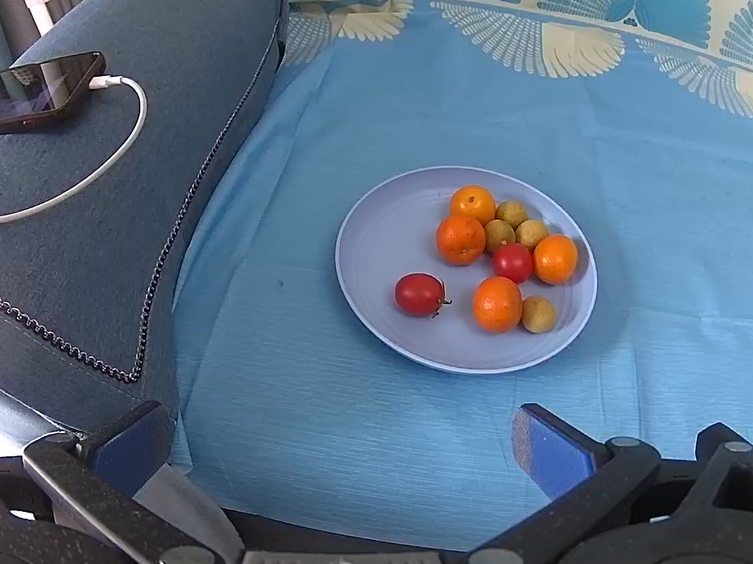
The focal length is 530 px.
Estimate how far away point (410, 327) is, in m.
0.362
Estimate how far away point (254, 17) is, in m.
0.517
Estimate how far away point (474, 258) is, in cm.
38.6
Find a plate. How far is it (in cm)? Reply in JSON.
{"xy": [385, 241], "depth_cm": 40.5}
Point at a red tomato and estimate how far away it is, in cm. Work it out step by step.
Pixel: (420, 295)
Edge pixels: (394, 295), (443, 295)
Apparent size = 443 − 394 = 49 px
Physical size ≈ 3.4 cm
Distance = focal length × physical size ÷ apparent size = 530 × 3.4 ÷ 49 = 36.8 cm
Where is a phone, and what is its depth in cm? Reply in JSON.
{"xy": [40, 94], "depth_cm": 29.2}
